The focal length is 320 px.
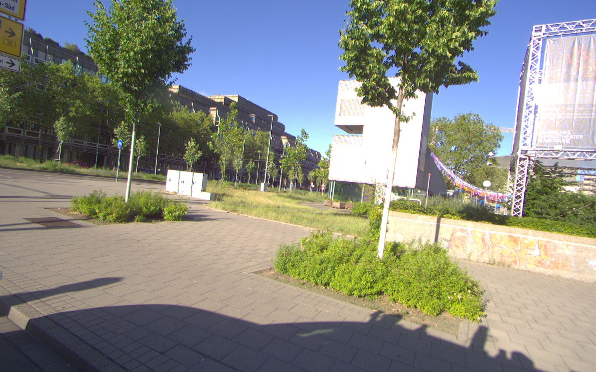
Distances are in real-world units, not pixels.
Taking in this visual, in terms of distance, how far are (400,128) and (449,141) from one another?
71.6 m

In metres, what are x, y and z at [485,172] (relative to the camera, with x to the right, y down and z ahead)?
(38.68, -2.67, 65.45)

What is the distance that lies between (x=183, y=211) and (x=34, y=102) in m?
55.3

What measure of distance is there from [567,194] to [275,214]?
40.6 ft

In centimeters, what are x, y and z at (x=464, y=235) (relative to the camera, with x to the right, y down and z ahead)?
(420, 120, 796)

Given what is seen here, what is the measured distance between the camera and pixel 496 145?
69.2 meters

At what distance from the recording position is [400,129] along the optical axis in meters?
5.24

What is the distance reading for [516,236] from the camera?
24.4ft

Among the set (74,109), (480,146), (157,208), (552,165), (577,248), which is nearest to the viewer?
(577,248)

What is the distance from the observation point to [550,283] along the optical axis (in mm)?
6358

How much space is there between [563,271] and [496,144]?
231 feet

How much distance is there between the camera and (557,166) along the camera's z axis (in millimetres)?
14360

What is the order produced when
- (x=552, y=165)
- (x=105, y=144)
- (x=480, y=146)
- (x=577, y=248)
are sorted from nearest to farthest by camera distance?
(x=577, y=248), (x=552, y=165), (x=480, y=146), (x=105, y=144)

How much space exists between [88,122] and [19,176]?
45.1m

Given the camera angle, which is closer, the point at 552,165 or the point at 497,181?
the point at 552,165

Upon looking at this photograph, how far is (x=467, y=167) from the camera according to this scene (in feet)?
216

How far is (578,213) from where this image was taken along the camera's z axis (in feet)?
39.7

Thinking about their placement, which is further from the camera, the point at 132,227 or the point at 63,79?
the point at 63,79

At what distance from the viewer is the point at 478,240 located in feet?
25.6

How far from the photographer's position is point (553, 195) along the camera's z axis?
44.4 ft

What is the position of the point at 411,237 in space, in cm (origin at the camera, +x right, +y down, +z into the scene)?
(309, 136, 860)

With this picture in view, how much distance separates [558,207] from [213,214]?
13.9 metres

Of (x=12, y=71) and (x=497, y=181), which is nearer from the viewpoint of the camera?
(x=12, y=71)
